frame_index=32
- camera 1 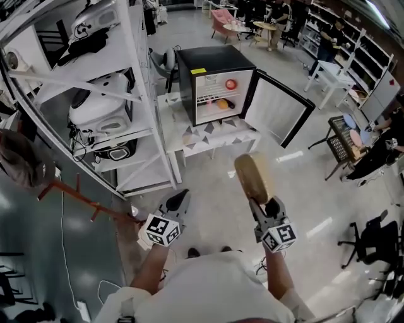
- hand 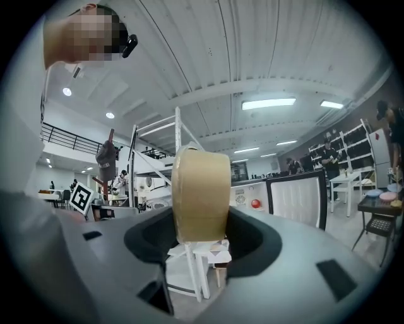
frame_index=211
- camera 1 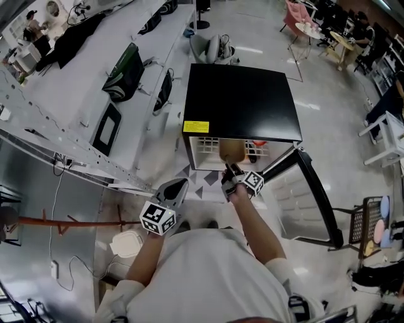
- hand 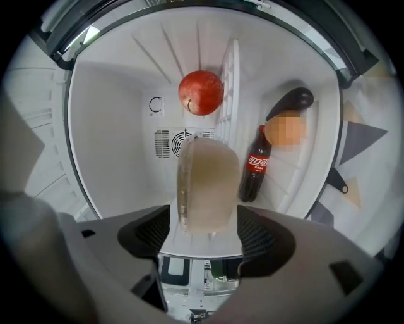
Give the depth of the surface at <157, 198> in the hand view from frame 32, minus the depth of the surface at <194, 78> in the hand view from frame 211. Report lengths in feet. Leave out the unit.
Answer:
2.1
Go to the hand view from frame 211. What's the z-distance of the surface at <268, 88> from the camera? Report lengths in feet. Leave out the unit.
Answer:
0.6
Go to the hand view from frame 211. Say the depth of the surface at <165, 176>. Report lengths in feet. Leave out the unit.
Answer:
1.0
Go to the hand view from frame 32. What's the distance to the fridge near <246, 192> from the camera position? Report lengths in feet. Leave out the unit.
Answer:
2.9
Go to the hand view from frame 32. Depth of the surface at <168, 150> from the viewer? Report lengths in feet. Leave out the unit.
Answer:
5.1
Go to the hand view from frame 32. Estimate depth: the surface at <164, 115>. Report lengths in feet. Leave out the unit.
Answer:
5.9
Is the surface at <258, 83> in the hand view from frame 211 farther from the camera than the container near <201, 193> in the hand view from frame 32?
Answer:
Yes
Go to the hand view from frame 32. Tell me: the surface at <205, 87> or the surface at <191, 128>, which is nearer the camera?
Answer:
surface at <205, 87>
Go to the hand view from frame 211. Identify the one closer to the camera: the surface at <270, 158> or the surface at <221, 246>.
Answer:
surface at <221, 246>
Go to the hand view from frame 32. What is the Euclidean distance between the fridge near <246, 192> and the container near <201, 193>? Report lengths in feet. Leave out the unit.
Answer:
3.2
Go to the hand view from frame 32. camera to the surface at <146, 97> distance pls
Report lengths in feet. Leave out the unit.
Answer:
4.3
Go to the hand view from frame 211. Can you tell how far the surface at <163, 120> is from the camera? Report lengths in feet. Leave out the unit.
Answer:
0.8
